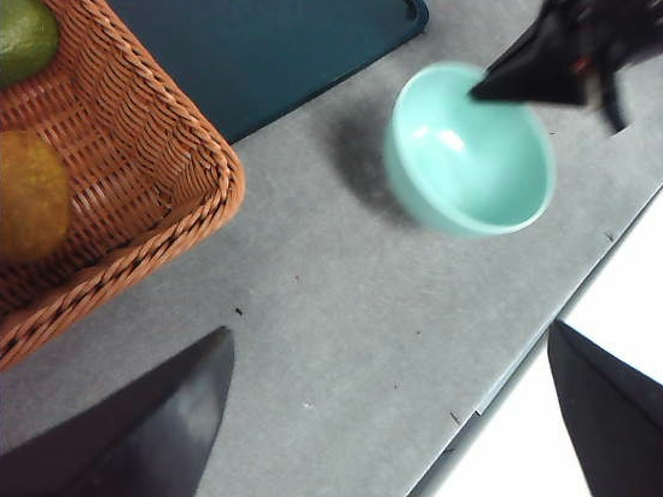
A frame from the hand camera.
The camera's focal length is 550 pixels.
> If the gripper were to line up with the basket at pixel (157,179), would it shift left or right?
Left!
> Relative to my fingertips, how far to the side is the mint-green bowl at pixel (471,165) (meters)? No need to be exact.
Maybe 0.06 meters right.
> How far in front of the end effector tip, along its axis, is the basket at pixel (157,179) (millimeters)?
225 millimeters or so.
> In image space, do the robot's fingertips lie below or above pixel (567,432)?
The robot's fingertips appear above pixel (567,432) in the photo.
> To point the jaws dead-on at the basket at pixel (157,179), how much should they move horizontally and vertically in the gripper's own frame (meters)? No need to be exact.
Move the gripper 0.15 meters left and 0.03 meters down.
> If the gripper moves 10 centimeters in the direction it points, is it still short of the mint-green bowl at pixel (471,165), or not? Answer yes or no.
Yes
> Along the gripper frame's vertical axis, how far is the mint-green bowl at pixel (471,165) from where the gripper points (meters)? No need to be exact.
It's 0.05 meters down.
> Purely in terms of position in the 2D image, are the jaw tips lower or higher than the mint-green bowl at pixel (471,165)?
In the 2D image, the jaw tips appear lower than the mint-green bowl at pixel (471,165).
